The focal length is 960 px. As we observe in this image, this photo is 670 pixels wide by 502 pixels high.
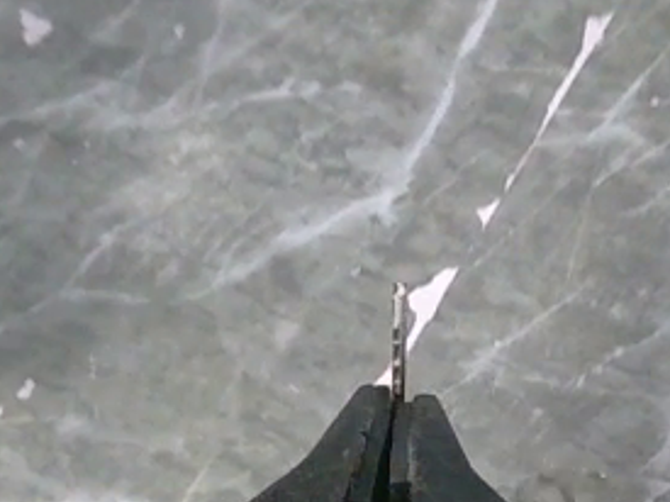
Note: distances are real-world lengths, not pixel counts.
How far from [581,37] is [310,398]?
16.6cm

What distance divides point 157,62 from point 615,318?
18.8 centimetres

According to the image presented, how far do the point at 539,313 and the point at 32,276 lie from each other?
172 millimetres

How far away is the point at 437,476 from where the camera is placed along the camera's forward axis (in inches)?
4.10

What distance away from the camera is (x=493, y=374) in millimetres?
313

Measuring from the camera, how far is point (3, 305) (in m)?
0.334

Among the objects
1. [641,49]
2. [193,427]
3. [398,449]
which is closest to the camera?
[398,449]

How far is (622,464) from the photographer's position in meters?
0.300

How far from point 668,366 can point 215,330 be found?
0.498 feet

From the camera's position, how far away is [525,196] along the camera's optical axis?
1.093ft

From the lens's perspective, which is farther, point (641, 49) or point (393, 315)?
point (641, 49)

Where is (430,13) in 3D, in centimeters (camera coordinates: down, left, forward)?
(-8.8, -3.6, 36.0)

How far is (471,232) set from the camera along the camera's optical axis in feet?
1.083

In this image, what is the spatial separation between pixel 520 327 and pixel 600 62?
10.6 cm

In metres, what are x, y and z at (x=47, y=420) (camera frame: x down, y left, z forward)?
(0.055, 0.093, 0.320)

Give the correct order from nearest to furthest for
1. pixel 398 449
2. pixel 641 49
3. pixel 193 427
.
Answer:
pixel 398 449
pixel 193 427
pixel 641 49

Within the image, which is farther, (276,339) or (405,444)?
(276,339)

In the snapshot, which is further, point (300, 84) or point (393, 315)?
point (300, 84)

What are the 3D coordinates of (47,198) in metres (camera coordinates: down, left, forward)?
(-0.018, 0.099, 0.346)

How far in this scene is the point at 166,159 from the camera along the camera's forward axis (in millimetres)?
348

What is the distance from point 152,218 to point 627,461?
0.181m

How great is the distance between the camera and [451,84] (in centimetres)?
35.0

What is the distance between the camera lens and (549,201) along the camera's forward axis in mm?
332
